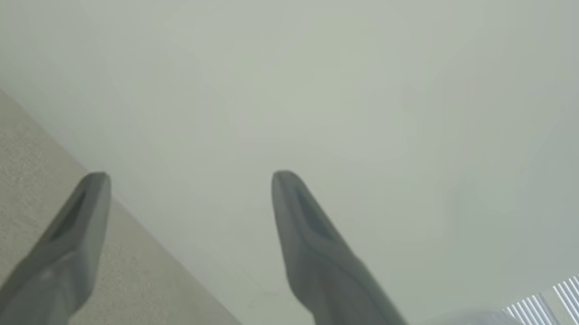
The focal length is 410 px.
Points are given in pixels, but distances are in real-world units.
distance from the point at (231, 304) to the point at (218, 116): 48 cm.
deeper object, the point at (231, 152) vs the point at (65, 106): The point at (231, 152).
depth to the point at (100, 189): 9 cm.
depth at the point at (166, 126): 63 cm.
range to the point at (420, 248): 100 cm.
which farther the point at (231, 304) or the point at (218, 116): The point at (231, 304).
